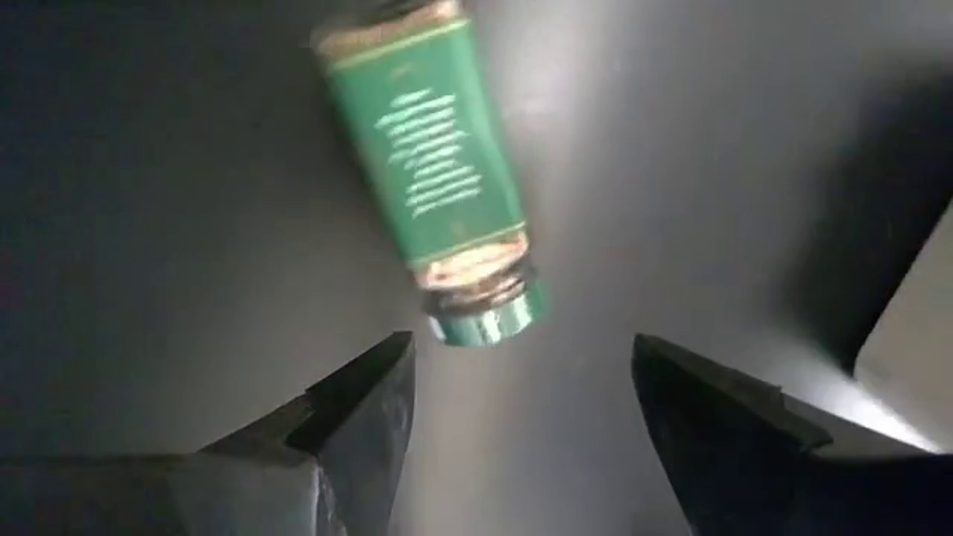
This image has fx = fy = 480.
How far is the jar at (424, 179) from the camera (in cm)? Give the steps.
True size ~ 3.8 cm
Opposite edges: (379, 198), (503, 147)
Apparent size = sqrt((503 - 379)**2 + (198 - 147)**2) = 134 px
Depth = focal length * true size / apparent size = 480 * 3.8 / 134 = 13.6 cm
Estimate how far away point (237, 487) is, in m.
0.045
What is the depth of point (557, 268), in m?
0.201
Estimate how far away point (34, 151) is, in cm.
15.9
